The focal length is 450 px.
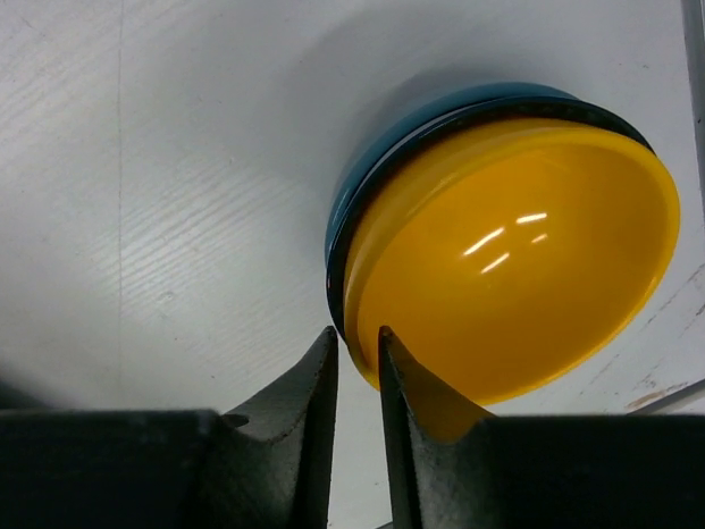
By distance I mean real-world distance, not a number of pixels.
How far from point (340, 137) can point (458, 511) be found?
0.15 m

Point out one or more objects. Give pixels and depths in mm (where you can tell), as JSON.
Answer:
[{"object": "glossy orange round bowl", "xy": [525, 258], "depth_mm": 182}, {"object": "blue round bowl", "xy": [383, 150]}]

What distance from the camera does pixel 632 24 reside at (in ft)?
0.55

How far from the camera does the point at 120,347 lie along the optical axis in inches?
8.94

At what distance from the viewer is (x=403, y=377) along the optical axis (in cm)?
9.8

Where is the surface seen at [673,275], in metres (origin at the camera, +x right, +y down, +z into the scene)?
(0.189, 0.006, 0.256)

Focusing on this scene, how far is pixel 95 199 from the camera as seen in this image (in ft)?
0.59

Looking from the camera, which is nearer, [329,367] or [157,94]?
[329,367]

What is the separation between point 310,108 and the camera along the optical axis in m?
0.17

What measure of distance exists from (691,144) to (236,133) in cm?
20.7

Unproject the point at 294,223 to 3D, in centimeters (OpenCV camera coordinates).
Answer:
(-2.6, -1.8, 19.9)

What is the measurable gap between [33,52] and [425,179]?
5.33 inches

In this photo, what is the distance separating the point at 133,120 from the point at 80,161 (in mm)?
28

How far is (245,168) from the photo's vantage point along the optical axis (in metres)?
0.18

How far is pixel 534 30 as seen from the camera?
6.49 inches

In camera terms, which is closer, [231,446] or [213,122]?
[231,446]

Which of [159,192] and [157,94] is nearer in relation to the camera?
[157,94]

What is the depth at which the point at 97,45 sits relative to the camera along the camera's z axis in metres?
0.15
